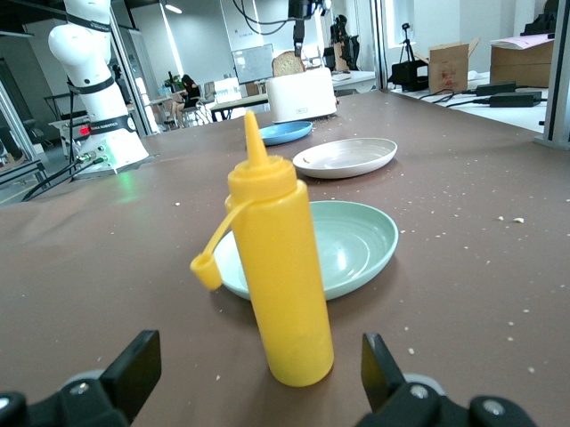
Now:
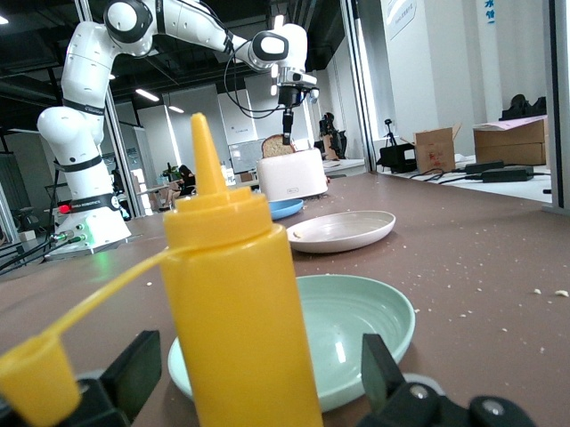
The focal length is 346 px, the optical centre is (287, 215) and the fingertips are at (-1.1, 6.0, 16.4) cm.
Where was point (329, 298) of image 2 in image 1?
[334, 220]
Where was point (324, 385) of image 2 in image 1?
[328, 283]
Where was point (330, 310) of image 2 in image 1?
[334, 229]
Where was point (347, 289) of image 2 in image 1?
[349, 213]
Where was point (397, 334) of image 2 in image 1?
[384, 250]
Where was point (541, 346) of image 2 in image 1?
[488, 259]
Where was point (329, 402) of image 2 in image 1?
[331, 293]
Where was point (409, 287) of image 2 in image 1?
[399, 212]
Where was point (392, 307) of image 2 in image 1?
[383, 229]
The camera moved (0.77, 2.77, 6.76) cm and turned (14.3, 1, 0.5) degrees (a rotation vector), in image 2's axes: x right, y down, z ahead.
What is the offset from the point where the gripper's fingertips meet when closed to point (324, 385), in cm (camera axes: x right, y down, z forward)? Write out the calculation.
In image 1: (328, 283)
Lens distortion: small
Without the rotation = (328, 283) rotated by (-14.3, -1, -0.5) degrees = (326, 379)
Parallax in y = 379 − 385 = -6 px, too small to triangulate
Depth by eye ≈ 22.7 cm
Right of the camera ≈ 2.5 cm
Down from the camera ≈ 11.3 cm
From the fingertips = (right, down, depth) − fingertips = (2.5, 11.3, 22.7) − (-1.1, 6.0, 16.4) = (3.6, 5.3, 6.3) cm
Between the fingers? no
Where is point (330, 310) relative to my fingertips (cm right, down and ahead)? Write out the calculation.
In image 1: (334, 229)
Lens distortion: small
Without the rotation = (334, 229) rotated by (-14.3, -1, -0.5) degrees = (330, 318)
Parallax in y = 318 − 310 = 8 px, too small to triangulate
Depth by eye ≈ 33.6 cm
Right of the camera = (x − centre x) × depth ÷ focal length = (330 − 287) × 33.6 ÷ 346 = 4.2 cm
Down from the camera = (y − centre y) × depth ÷ focal length = (310 − 215) × 33.6 ÷ 346 = 9.2 cm
From the fingertips = (right, down, depth) − fingertips = (4.2, 9.2, 33.6) − (-1.1, 6.0, 16.4) = (5.3, 3.2, 17.2) cm
Between the fingers? no
